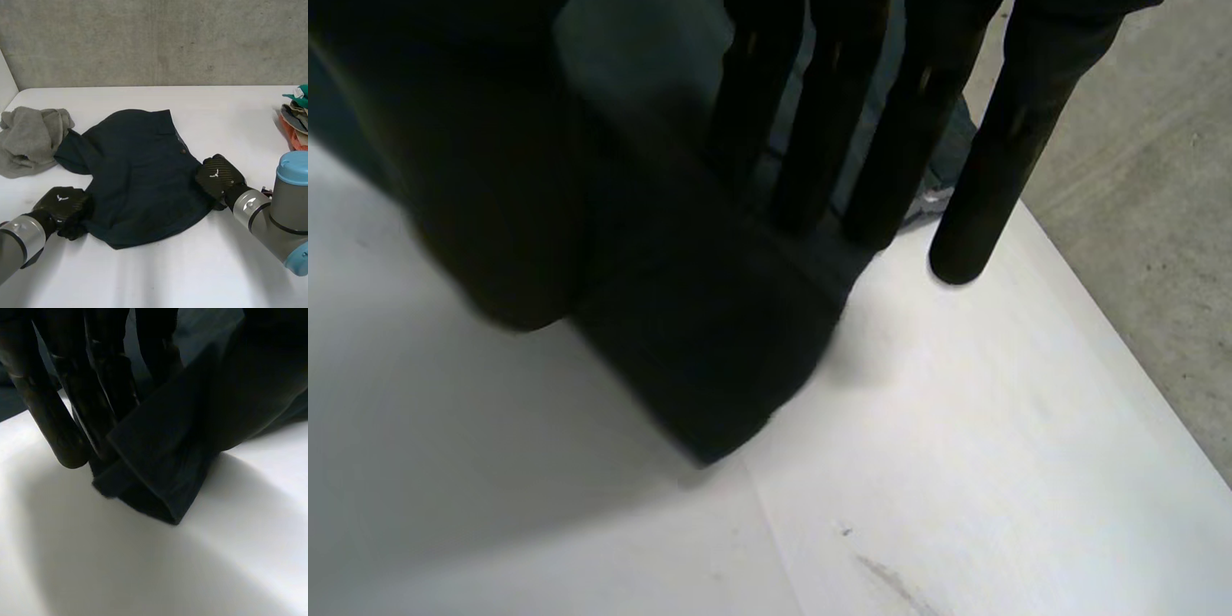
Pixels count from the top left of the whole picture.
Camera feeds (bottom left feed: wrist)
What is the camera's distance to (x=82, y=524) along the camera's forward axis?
0.414 feet

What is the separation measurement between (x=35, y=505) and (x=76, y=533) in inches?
1.17

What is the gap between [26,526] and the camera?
0.13 m

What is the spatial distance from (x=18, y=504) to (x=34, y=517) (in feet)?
0.05

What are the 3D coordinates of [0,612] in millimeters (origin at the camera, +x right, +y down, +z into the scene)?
(-58, 57, 101)

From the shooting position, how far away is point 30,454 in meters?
0.17

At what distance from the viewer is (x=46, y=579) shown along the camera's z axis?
0.11m

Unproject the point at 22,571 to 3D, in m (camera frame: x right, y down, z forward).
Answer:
(-0.054, 0.045, 0.111)

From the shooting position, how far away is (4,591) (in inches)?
4.14

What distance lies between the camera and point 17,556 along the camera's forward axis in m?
0.12

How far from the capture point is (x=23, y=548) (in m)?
0.12

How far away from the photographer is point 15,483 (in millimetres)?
153
